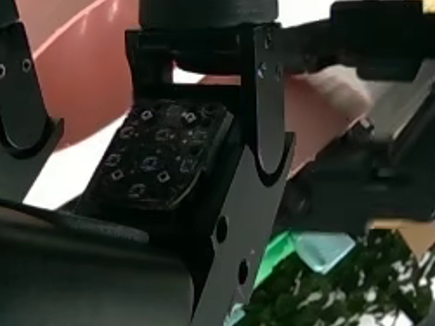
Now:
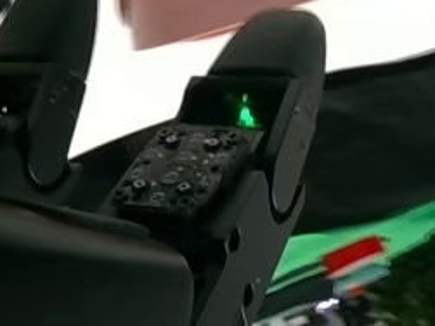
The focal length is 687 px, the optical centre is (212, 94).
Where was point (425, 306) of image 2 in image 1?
out of view
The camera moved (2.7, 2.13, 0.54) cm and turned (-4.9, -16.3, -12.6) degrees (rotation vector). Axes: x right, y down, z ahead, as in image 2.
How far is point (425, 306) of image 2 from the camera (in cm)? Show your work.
Same point in image 1: out of view, so can't triangulate
Depth ≈ 335.2 cm
